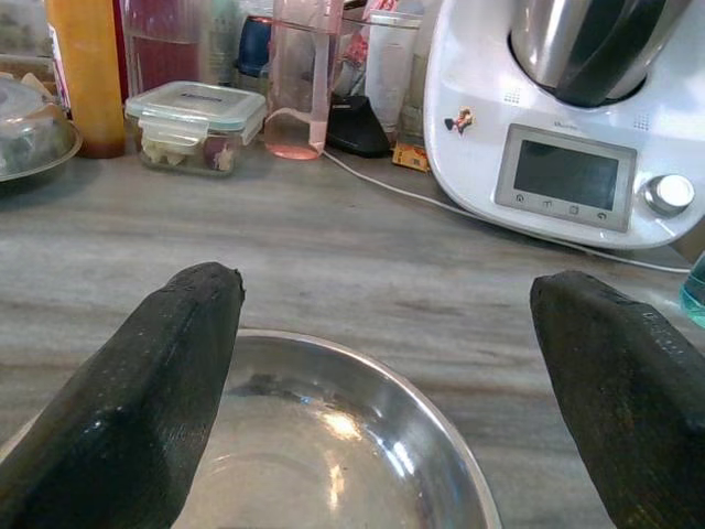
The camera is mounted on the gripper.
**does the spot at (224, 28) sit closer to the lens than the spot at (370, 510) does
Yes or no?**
no

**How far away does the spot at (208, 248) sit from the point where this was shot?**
From where the picture was taken, the spot at (208, 248) is about 12.9 inches away.

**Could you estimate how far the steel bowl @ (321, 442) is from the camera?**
The distance between the lens and the steel bowl @ (321, 442) is 7.5 inches.

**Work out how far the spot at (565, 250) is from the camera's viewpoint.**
Looking through the camera, the spot at (565, 250) is about 17.0 inches away.

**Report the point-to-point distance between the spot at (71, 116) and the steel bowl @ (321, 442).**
The real-world distance between the spot at (71, 116) and the steel bowl @ (321, 442) is approximately 15.9 inches.

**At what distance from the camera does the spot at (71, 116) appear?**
The spot at (71, 116) sits 16.6 inches from the camera.

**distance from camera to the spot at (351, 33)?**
The spot at (351, 33) has a depth from the camera of 22.5 inches.

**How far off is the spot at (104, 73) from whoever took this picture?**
Relative to the camera, the spot at (104, 73) sits at a depth of 16.2 inches.

